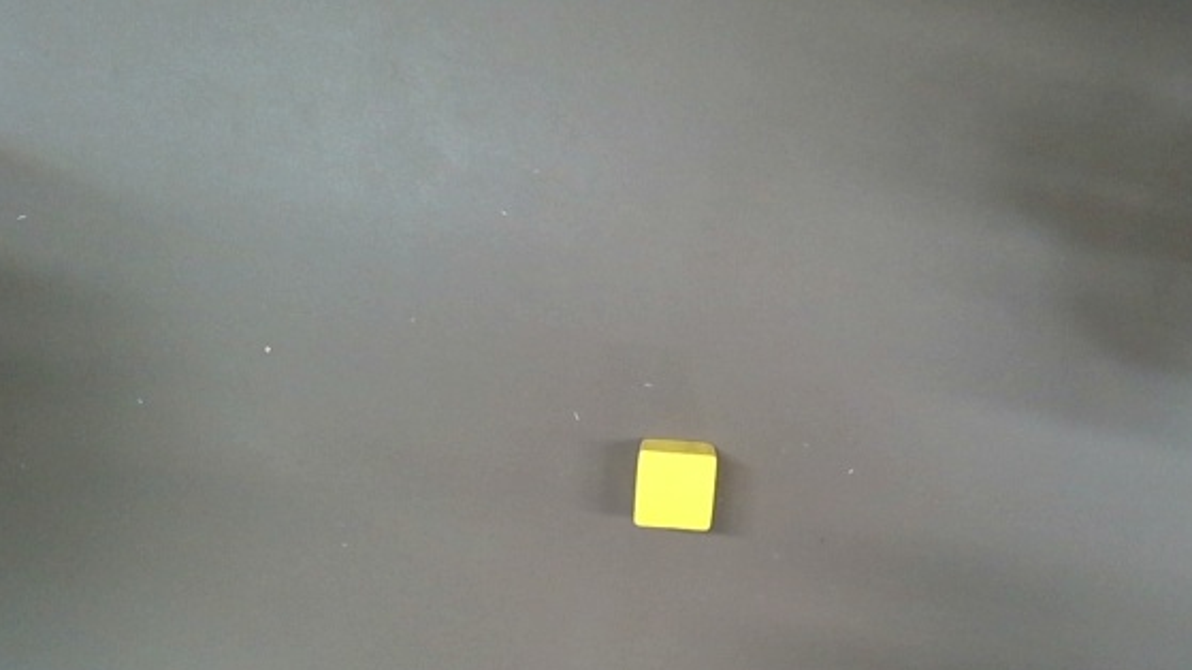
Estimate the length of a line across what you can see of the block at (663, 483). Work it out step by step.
Actual size: about 5.0 cm
Opposite edges: (636, 481), (714, 488)
Apparent size = sqrt((714 - 636)^2 + (488 - 481)^2) = 78 px
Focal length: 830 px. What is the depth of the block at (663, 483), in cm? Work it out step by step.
Distance = focal length * actual size / apparent size = 830 * 5.0 / 78 = 53.2 cm
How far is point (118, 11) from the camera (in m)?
0.53
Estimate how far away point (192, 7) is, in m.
0.53
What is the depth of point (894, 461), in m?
0.57
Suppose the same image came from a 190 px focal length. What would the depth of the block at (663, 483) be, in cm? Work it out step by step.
Distance = focal length * actual size / apparent size = 190 * 5.0 / 78 = 12.2 cm
